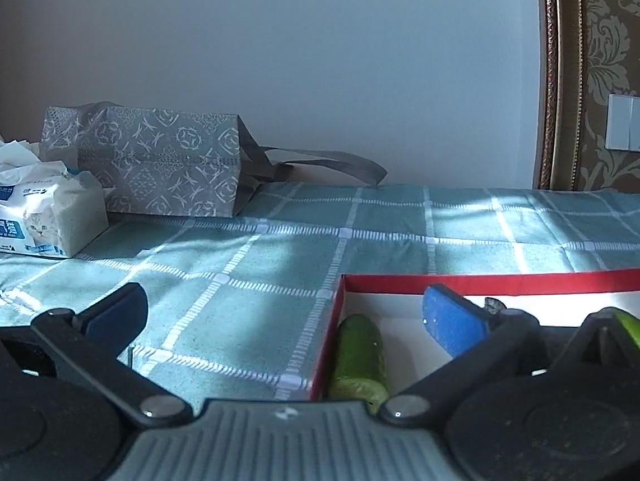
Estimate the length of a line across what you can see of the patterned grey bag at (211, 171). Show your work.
Actual span ≈ 11.4 cm
Endpoints: (208, 215), (217, 114)
Apparent span = √((217 - 208)² + (215 - 114)²) = 101 px
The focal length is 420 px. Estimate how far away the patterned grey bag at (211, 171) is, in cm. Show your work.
Depth = focal length · actual span / apparent span = 420 · 11.4 / 101 = 47.4 cm
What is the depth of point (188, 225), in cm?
47.1
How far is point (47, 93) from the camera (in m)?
0.866
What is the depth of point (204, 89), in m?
0.762
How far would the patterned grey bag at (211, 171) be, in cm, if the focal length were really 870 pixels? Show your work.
Depth = focal length · actual span / apparent span = 870 · 11.4 / 101 = 98.2 cm
